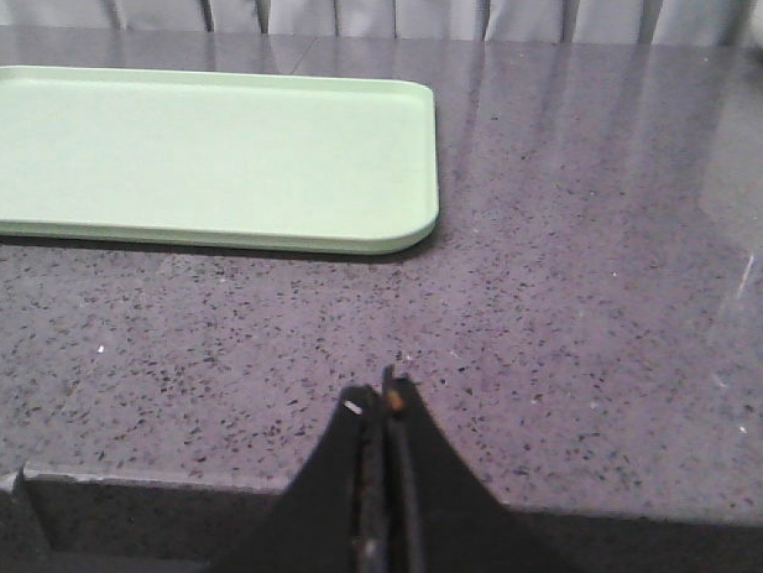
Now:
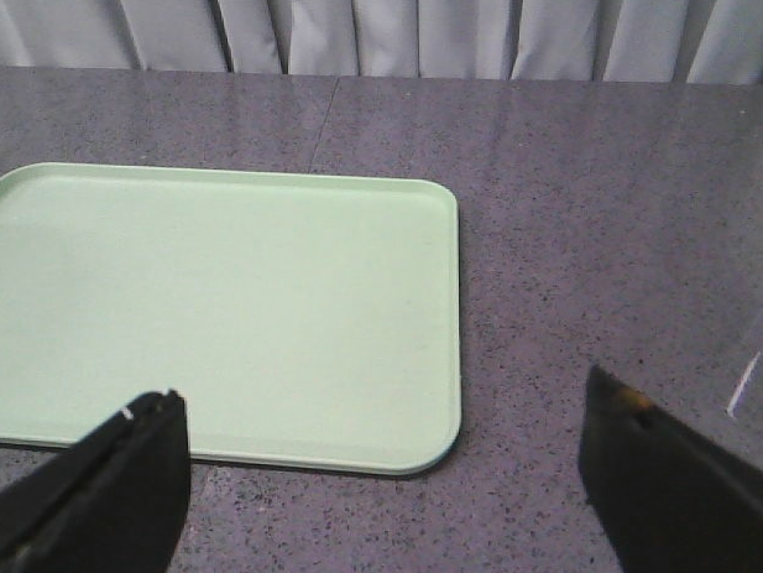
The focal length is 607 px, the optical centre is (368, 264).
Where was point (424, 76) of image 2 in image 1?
[401, 36]
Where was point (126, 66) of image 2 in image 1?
[107, 25]
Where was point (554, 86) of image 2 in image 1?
[526, 44]
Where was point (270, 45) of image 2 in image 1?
[250, 4]
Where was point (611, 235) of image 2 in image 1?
[587, 123]
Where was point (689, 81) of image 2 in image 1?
[653, 42]
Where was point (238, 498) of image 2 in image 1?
[197, 274]
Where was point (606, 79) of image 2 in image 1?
[576, 40]
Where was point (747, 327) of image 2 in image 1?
[727, 174]
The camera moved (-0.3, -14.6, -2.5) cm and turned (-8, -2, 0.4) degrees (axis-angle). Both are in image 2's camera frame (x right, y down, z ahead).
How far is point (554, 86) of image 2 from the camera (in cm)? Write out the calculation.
In image 1: (526, 44)
Lens distortion: small
Without the rotation = (526, 44) rotated by (8, 2, -0.4) degrees = (558, -62)
Shift in y = -62 − 86 = -148 px
Pixels from centre = -62 − 264 = -326 px
Depth = (focal length × move down − pixels from centre × move ahead) ÷ shift = (607 × (-14.6) − (-326) × (-2.5)) ÷ (-148) = (-8862.2 − 815) ÷ (-148) = -9677.2 ÷ (-148) = 65.4 cm
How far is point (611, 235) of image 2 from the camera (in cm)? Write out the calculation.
In image 1: (587, 123)
Lens distortion: small
Without the rotation = (587, 123) rotated by (8, 2, -0.4) degrees = (620, 26)
Shift in y = 26 − 235 = -209 px
Pixels from centre = 26 − 264 = -238 px
Depth = (focal length × move down − pixels from centre × move ahead) ÷ shift = (607 × (-14.6) − (-238) × (-2.5)) ÷ (-209) = (-8862.2 − 595) ÷ (-209) = -9457.2 ÷ (-209) = 45.2 cm
